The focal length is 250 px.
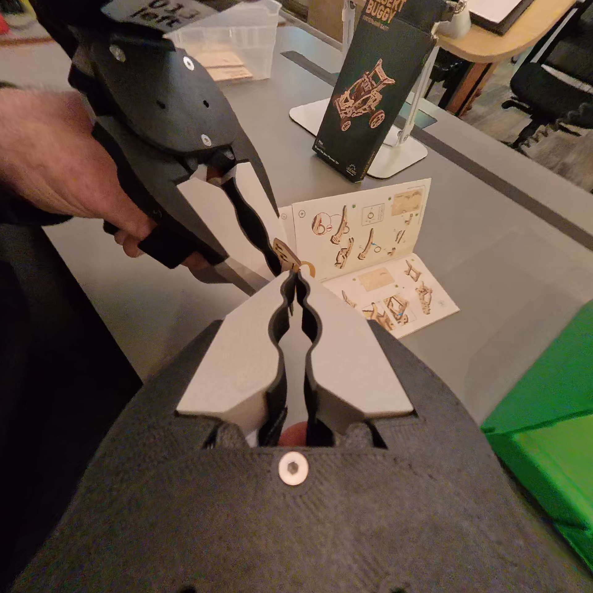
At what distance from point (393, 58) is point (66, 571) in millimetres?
413

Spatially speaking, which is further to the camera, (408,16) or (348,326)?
(408,16)

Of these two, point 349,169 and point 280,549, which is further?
point 349,169

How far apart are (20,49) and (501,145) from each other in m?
0.896

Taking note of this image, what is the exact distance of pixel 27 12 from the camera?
0.475 metres

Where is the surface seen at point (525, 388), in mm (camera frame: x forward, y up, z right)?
(222, -82, 204)

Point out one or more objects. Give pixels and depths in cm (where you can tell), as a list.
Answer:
- green bin (545, 417): 15.7 cm
- open instruction booklet (369, 256): 28.3 cm
- thin yellow band (311, 268)
- dark model box (362, 96): 31.1 cm
- clear tub (231, 48)

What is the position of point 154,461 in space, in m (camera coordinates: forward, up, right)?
(0.054, -0.036, -0.031)

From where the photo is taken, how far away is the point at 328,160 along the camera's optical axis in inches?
14.83

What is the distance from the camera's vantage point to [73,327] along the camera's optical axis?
20.9cm

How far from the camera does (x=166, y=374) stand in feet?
0.240

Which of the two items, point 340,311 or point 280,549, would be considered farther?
point 340,311

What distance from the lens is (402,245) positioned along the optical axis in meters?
0.298

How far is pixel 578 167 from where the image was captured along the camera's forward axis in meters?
2.108

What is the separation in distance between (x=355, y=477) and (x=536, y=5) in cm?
42.7

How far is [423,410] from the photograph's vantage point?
64 mm

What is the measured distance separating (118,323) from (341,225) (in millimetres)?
222

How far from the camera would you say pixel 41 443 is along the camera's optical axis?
0.557ft
